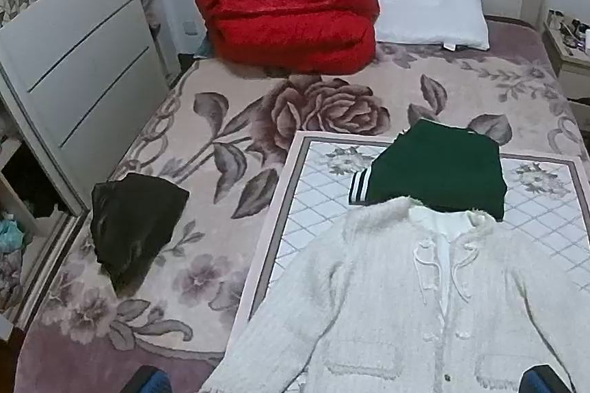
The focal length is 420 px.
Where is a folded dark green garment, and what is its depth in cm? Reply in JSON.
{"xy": [437, 172], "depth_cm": 104.6}
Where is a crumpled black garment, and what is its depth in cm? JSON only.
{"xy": [137, 227], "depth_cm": 96.1}
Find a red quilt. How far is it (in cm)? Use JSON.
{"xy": [294, 1], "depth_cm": 128.1}
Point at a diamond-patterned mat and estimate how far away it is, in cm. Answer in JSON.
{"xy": [301, 206], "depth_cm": 108.0}
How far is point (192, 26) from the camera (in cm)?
214.8
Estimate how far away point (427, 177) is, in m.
1.037
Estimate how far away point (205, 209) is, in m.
1.087
